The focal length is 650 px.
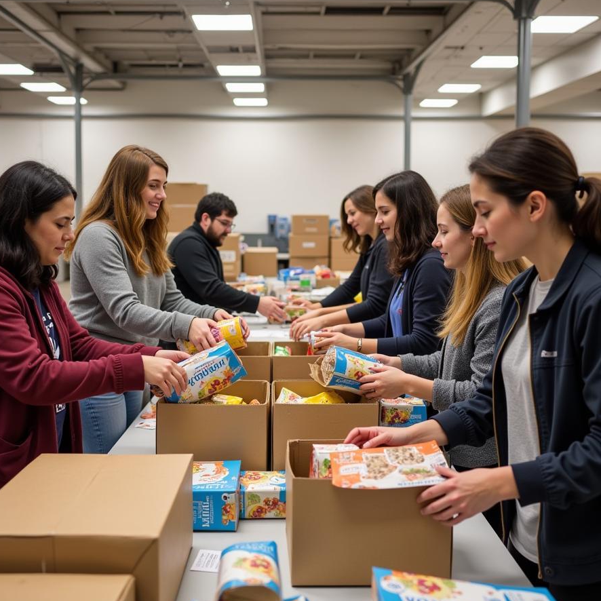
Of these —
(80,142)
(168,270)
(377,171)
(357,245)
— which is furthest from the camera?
(377,171)

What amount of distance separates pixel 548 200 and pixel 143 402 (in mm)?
1852

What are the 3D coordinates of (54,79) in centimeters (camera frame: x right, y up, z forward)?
(-349, 314, 918)

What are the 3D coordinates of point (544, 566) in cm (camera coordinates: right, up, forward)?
(47, -51, 125)

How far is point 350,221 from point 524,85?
2.27 metres

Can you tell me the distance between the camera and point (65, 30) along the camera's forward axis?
7450mm

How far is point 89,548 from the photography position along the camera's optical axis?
3.32ft

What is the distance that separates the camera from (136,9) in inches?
271

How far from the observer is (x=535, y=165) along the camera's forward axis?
49.4 inches

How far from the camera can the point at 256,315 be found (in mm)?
5137

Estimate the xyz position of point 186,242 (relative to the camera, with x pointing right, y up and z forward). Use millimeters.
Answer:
(-656, 335, 3747)

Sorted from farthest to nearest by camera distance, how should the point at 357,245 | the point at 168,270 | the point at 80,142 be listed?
the point at 80,142 → the point at 357,245 → the point at 168,270

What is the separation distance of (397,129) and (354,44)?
253 centimetres

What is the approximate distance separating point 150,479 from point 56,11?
23.2ft

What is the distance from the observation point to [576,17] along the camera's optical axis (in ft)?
21.8

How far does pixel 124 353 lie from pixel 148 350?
0.14 m

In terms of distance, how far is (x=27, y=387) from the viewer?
1438 mm

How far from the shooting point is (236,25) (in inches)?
242

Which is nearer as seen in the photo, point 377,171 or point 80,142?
point 80,142

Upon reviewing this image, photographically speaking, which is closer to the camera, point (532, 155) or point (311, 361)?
point (532, 155)

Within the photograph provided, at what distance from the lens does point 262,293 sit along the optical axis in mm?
5452

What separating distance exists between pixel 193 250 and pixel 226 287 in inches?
11.5

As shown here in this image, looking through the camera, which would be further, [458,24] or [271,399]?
[458,24]
